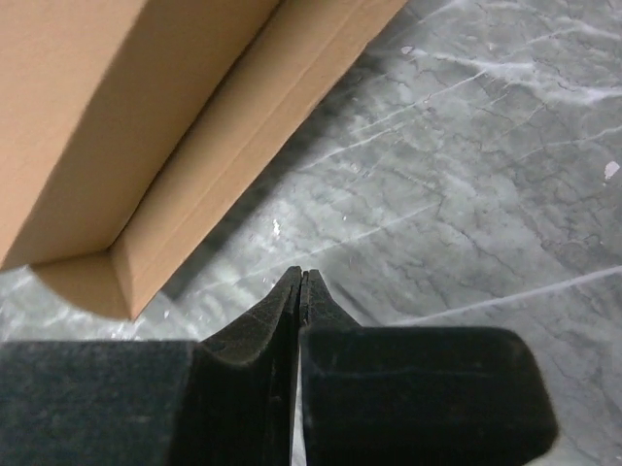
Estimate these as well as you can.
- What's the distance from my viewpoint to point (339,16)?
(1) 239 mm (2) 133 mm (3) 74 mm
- (2)
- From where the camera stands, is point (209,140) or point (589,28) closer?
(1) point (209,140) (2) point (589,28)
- (2)
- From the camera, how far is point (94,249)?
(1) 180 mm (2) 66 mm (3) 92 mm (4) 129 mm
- (1)
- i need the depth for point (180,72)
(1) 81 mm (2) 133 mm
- (2)
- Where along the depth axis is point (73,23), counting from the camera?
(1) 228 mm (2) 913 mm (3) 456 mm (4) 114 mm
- (4)
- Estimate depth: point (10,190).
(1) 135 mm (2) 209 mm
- (1)
